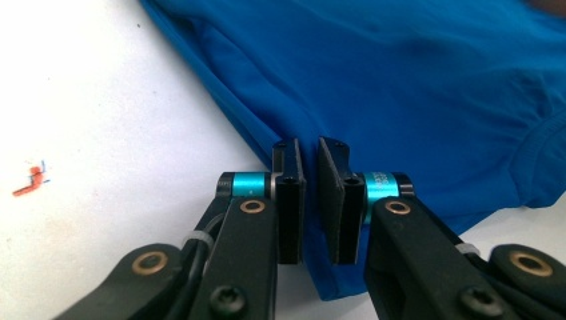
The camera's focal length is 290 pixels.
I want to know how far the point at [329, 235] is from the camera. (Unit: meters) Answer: 0.092 meters
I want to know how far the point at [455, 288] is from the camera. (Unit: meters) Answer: 0.050 meters
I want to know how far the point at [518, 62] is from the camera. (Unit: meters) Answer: 0.196 meters
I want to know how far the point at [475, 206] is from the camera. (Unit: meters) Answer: 0.141 meters
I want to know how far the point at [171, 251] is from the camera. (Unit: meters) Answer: 0.061 meters
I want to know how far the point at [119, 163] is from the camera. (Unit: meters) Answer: 0.109 meters
